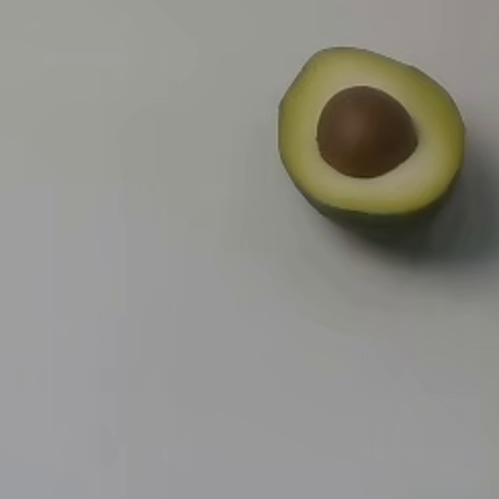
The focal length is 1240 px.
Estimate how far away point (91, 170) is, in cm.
46.3
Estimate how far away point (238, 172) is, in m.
0.462
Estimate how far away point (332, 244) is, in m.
0.441
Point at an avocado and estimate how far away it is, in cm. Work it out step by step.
Pixel: (373, 131)
Opposite edges: (283, 97), (453, 182)
Size in the image = sqrt((453 - 283)**2 + (182 - 97)**2) = 190 px
True size ~ 6.4 cm
Distance from the camera = focal length * true size / size in the image = 1240 * 6.4 / 190 = 41.8 cm
